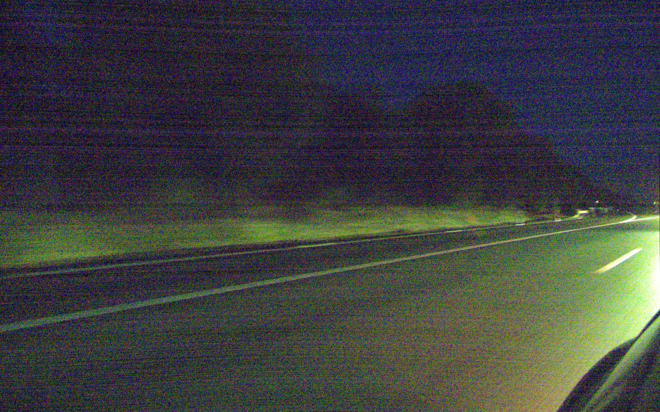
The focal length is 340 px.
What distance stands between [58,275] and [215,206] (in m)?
8.59

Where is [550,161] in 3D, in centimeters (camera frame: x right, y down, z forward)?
(3086, -542, 4691)

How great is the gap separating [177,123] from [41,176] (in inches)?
189

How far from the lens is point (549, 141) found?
53774 mm

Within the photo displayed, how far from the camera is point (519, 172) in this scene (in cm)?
3814

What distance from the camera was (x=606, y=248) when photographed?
11.8 m

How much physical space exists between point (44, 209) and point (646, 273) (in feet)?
55.5

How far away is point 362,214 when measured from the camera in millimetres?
20940

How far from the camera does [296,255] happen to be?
937 centimetres

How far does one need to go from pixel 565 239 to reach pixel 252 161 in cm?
1383

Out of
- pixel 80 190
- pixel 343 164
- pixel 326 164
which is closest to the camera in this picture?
pixel 80 190

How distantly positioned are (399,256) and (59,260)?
9390 millimetres

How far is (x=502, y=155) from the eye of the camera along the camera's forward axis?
38.8m

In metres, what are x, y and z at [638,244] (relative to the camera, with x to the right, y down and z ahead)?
(11.91, 1.56, 12.97)

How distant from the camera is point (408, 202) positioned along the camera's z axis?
26.2 m

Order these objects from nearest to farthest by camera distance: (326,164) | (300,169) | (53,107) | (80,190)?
(80,190) → (53,107) → (300,169) → (326,164)

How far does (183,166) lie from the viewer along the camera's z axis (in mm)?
14108

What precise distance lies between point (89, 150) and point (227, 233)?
5.90m

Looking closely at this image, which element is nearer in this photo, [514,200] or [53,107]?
[53,107]

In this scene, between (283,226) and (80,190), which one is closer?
(80,190)

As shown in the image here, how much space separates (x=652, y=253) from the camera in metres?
10.6

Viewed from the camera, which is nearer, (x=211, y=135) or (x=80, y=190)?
(x=80, y=190)

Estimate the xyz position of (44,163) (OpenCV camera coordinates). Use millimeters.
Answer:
(-9296, -1219, 11297)
